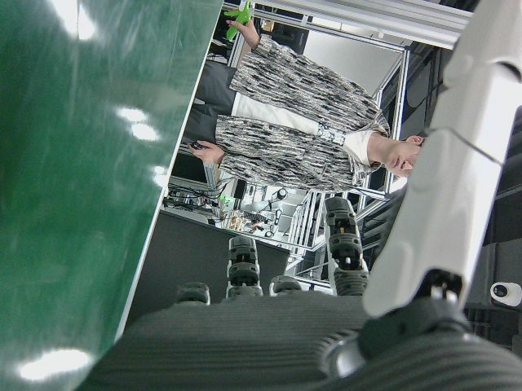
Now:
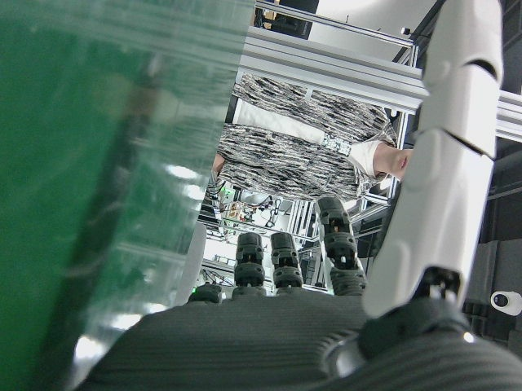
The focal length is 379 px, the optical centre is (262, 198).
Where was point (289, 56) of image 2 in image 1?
out of view
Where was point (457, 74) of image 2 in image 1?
moved
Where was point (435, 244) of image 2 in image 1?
moved
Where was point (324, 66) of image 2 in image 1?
out of view
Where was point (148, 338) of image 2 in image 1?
on the gripper
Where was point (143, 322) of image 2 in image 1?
on the gripper
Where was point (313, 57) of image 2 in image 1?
out of view
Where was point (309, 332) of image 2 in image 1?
on the gripper
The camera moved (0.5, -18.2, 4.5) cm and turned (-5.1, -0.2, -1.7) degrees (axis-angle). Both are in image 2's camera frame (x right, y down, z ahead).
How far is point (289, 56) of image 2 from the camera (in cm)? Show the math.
In image 1: out of view, so can't triangulate
Estimated depth ≈ 53.7 cm
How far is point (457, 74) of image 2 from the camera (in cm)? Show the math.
In image 1: it moved, so can't triangulate
Estimated depth ≈ 9.2 cm
